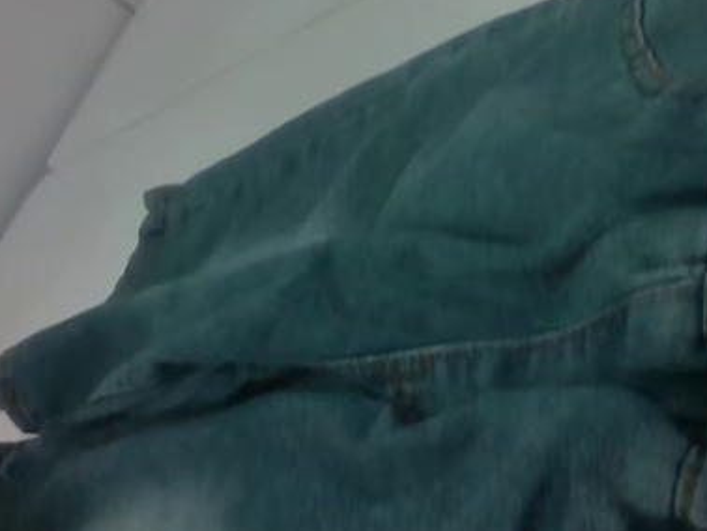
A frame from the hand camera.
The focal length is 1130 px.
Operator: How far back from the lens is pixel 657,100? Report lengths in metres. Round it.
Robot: Approx. 0.33 metres
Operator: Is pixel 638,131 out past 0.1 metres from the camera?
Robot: Yes
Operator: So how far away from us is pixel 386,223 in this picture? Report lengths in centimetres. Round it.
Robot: Approx. 42 centimetres
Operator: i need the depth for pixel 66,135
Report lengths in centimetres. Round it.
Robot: Approx. 102 centimetres
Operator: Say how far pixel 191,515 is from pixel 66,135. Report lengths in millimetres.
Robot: Approx. 640 millimetres
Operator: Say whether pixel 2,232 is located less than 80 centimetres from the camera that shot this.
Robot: No
